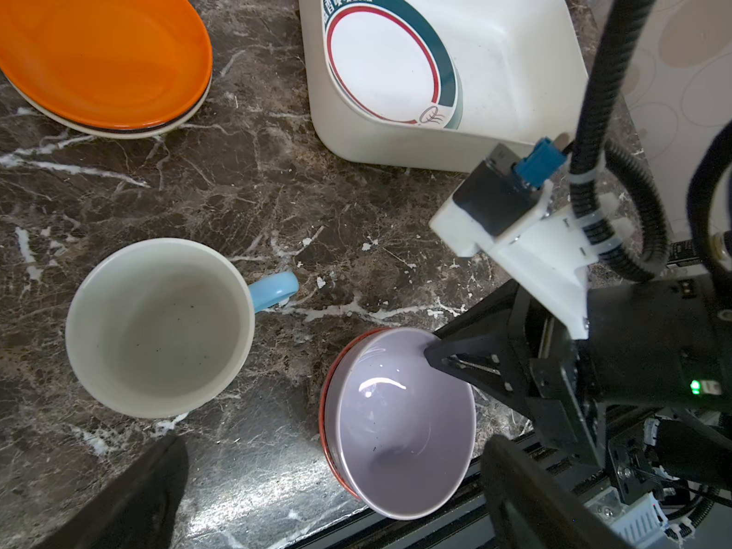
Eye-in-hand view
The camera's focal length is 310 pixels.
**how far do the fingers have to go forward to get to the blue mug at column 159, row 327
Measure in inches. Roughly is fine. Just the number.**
6

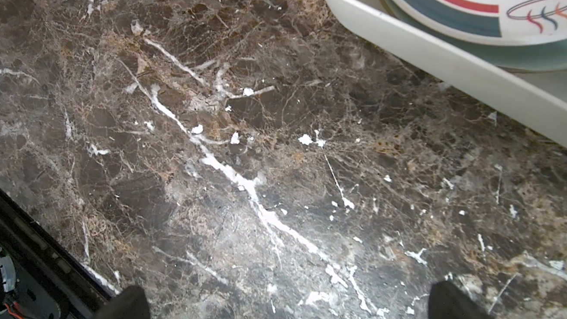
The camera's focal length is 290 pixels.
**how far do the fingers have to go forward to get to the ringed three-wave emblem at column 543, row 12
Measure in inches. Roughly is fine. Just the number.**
4

